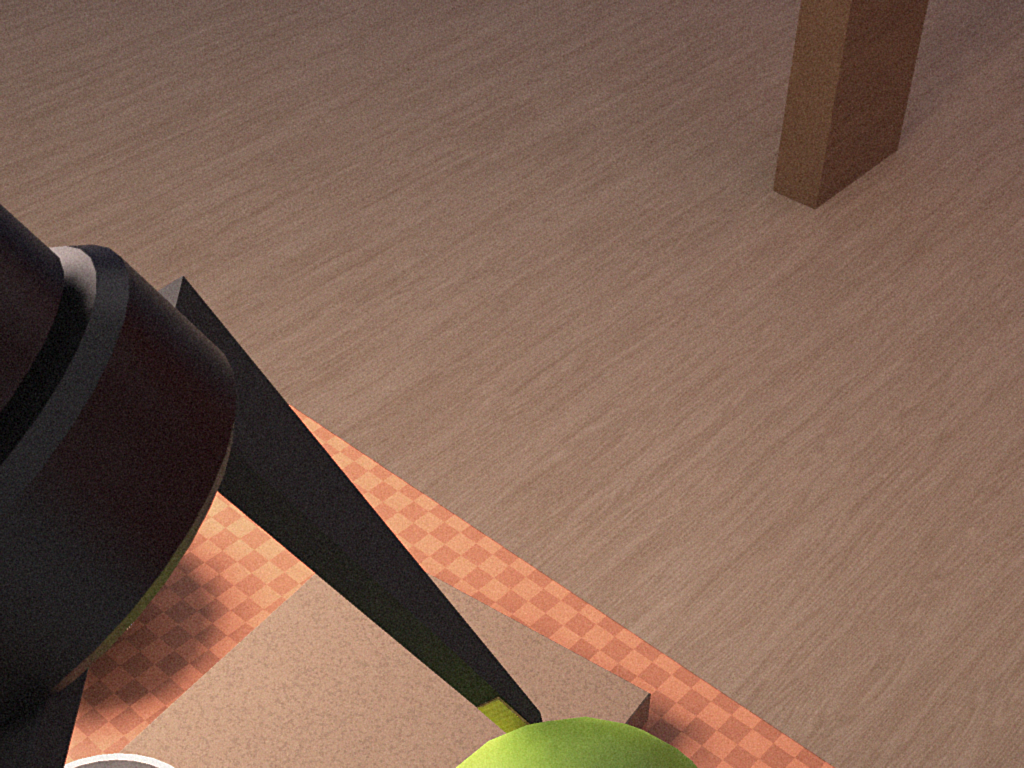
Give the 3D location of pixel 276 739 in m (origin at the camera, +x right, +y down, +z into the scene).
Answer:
(-0.112, 0.170, 0.694)

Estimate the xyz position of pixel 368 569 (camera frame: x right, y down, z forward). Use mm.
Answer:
(-27, 35, 272)

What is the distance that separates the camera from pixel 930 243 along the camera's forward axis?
2.695 meters

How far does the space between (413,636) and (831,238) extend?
251.7 cm

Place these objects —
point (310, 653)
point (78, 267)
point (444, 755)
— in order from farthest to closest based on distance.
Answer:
point (310, 653) → point (444, 755) → point (78, 267)

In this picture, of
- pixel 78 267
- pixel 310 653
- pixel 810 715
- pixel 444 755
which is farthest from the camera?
pixel 810 715

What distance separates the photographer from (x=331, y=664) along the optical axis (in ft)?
2.391

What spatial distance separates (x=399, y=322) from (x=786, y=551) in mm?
792

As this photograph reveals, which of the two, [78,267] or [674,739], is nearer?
[78,267]

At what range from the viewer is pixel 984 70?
10.582 ft

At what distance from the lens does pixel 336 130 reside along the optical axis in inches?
117.58

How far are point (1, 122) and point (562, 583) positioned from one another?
5.545 ft

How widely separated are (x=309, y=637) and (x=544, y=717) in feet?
0.423

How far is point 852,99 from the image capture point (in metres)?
2.680

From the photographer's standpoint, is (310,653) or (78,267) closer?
(78,267)

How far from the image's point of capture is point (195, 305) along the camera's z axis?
260 mm

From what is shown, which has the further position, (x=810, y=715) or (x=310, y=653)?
(x=810, y=715)

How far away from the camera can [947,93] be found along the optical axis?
3.141m

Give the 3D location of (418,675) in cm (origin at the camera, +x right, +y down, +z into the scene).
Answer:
(-4.7, 14.5, 72.4)

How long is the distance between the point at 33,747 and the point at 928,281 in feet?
8.408

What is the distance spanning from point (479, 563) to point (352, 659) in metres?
0.110

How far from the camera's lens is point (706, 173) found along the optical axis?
2875mm

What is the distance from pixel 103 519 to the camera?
6.92 inches
